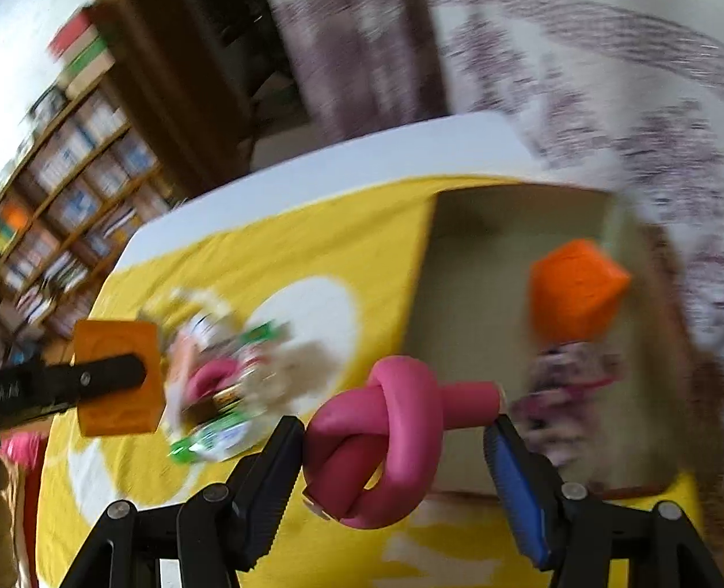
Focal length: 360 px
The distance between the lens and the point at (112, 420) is 16 cm.
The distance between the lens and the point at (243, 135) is 238 cm.
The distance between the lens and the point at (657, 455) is 15 cm.
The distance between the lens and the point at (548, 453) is 16 cm.
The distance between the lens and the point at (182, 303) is 42 cm.
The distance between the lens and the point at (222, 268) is 44 cm.
